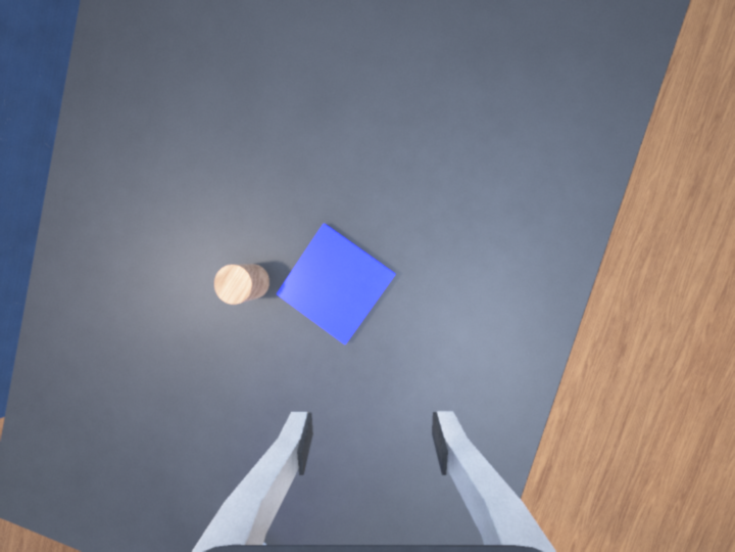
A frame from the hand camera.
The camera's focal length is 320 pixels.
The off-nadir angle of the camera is 8°.
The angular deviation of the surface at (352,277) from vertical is 90°.
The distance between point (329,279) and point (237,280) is 9.9 cm.
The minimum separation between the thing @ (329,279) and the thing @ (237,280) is 1.6 cm.
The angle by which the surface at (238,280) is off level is 0°.
